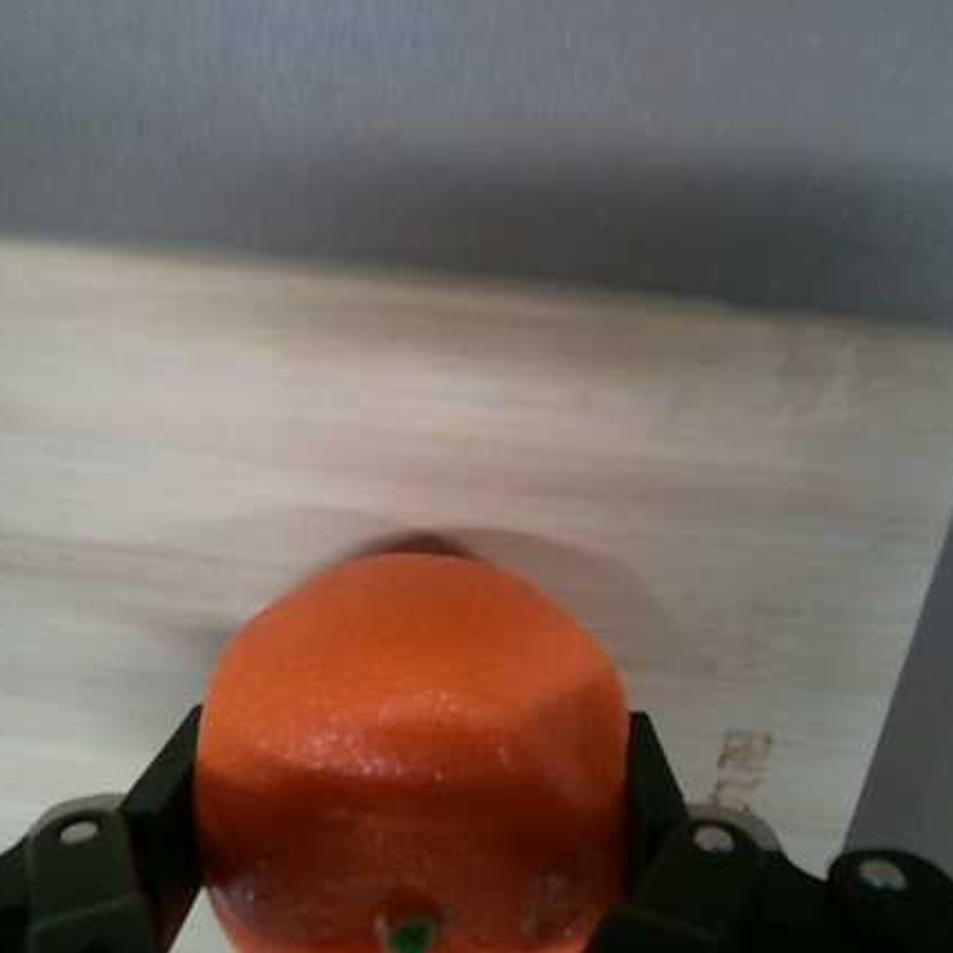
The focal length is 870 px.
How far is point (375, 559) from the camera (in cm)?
14.8
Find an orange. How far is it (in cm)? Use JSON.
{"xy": [410, 753], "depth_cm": 11.8}
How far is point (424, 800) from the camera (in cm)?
11.7
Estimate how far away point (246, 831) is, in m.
0.121
